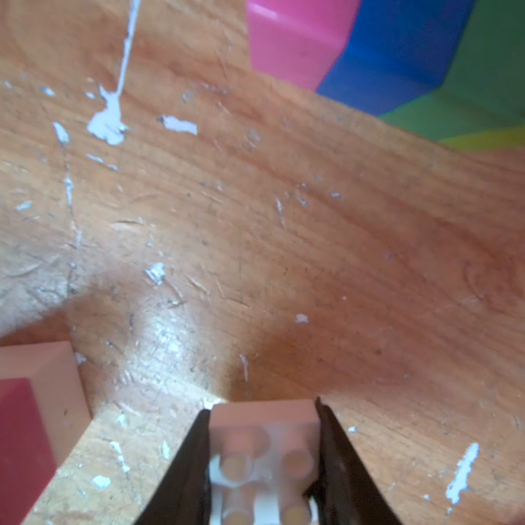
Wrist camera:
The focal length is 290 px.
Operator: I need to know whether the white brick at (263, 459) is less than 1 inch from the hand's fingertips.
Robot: Yes.
